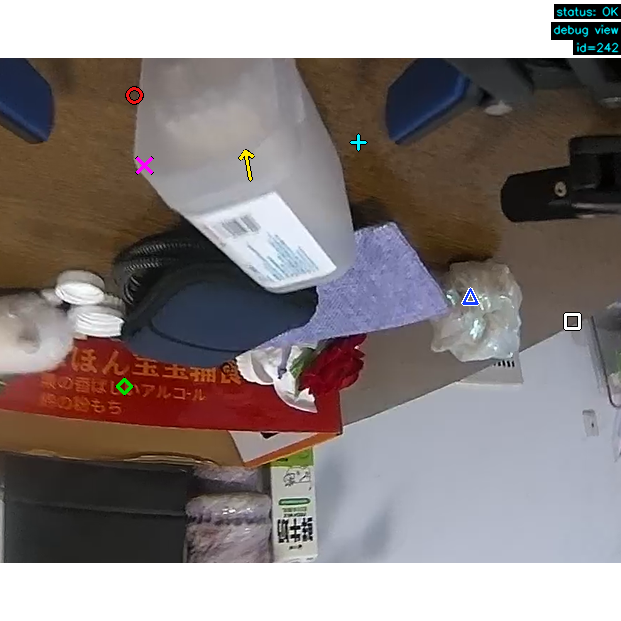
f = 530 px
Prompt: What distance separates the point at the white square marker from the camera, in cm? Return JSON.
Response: {"estimate_cm": 48.2}

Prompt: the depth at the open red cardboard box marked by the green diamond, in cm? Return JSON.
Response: {"estimate_cm": 36.8}

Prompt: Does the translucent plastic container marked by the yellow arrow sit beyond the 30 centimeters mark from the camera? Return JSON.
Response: {"estimate": false}

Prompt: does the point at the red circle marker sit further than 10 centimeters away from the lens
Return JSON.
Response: {"estimate": true}

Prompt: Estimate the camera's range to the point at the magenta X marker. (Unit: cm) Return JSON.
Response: {"estimate_cm": 12.9}

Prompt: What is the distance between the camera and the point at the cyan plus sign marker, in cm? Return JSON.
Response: {"estimate_cm": 22.1}

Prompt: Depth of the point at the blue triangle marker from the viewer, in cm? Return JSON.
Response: {"estimate_cm": 30.9}

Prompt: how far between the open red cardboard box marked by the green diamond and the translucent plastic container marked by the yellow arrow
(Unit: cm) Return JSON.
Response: {"estimate_cm": 28.7}

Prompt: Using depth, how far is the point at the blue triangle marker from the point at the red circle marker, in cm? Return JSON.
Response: {"estimate_cm": 22.0}

